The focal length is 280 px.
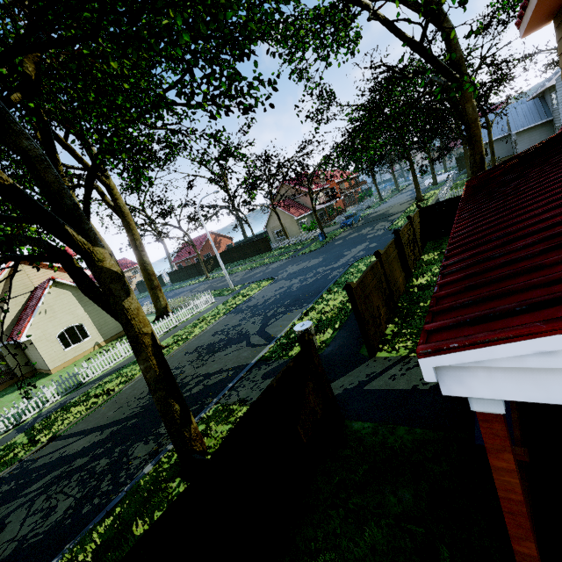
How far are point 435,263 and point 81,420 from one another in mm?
16869

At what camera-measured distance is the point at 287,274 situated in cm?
2356

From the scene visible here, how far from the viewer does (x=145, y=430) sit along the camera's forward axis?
909 centimetres

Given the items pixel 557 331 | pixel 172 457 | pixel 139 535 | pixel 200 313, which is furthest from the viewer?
pixel 200 313

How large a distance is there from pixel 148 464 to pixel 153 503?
1.72m

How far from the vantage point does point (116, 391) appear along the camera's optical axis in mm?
13266

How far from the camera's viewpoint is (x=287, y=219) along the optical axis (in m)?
44.0

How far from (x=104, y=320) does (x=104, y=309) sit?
20891 millimetres

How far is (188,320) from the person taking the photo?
68.6 ft

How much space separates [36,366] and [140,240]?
13.3 m

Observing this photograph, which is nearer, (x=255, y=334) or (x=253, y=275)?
(x=255, y=334)

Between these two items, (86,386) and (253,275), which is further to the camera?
(253,275)

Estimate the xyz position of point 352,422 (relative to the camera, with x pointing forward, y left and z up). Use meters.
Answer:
(5.97, -1.52, -3.01)

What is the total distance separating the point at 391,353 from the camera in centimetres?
771

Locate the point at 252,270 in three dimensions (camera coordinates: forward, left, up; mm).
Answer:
(33062, 3358, 1188)

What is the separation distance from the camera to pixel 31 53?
3.86m

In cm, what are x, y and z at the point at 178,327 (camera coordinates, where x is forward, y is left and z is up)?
(2019, 735, -331)

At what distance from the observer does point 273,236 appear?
46.8 meters

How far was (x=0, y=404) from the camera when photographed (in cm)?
1836

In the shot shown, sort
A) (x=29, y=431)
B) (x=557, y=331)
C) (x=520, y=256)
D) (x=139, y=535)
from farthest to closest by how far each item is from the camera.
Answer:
1. (x=29, y=431)
2. (x=139, y=535)
3. (x=520, y=256)
4. (x=557, y=331)

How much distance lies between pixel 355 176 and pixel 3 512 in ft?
238

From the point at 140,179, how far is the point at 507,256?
1396 centimetres

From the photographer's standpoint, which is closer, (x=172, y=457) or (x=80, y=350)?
(x=172, y=457)
